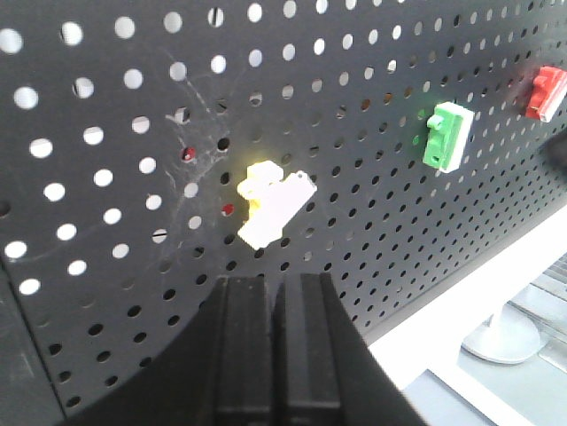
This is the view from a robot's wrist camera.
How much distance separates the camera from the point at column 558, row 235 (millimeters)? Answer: 476
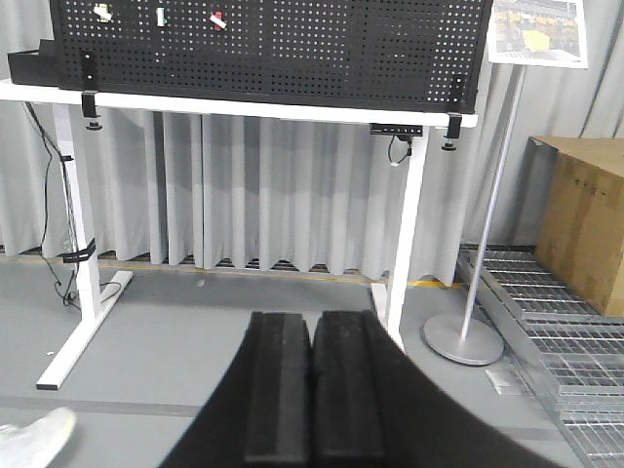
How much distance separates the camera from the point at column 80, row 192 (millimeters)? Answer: 1489
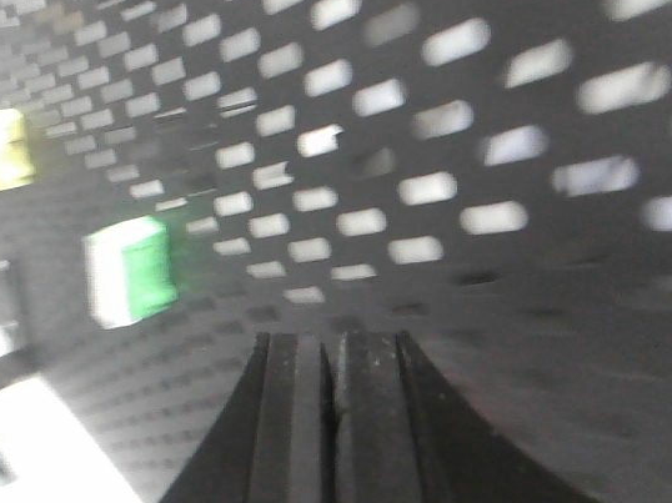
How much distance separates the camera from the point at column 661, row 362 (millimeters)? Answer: 116
